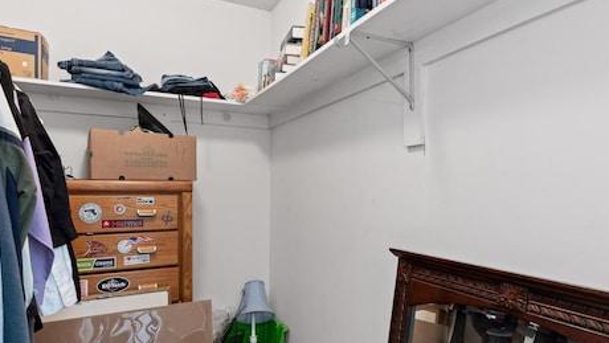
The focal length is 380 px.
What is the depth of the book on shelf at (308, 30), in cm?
182.4
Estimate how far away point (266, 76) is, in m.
2.289
